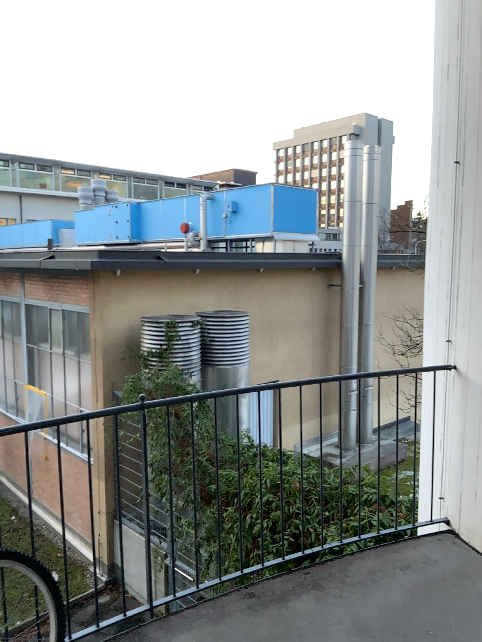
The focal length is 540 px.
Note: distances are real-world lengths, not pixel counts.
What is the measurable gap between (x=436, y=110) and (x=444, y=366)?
5.19 feet

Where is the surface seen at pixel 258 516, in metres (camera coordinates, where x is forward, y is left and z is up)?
(2.83, -0.10, -1.07)

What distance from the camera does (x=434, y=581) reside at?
2740mm

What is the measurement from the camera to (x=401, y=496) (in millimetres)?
3195

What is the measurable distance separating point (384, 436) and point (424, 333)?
79 cm

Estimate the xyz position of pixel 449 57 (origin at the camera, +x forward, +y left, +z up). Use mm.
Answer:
(3205, -1250, 1531)

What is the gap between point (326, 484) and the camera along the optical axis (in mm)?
3004

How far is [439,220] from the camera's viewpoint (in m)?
3.39

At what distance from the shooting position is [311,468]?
9.68 ft

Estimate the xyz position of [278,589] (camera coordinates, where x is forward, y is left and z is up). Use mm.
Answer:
(2697, -194, -1385)

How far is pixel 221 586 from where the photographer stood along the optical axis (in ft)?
8.82

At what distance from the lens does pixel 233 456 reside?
8.93 feet

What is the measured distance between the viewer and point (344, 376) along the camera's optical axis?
2.96 meters

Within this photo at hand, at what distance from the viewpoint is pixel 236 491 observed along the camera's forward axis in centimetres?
276

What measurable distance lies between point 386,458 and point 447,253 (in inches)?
51.4
